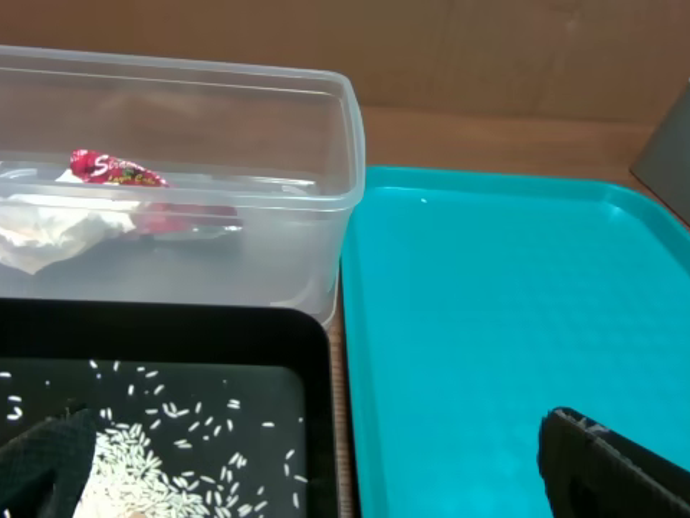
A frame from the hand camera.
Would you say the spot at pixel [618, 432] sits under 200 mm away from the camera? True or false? False
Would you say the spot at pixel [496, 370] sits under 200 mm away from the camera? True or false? False
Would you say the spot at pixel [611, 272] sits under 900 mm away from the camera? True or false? True
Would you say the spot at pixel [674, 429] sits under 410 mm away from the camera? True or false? True
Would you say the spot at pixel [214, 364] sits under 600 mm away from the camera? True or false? True
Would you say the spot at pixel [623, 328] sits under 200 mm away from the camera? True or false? False
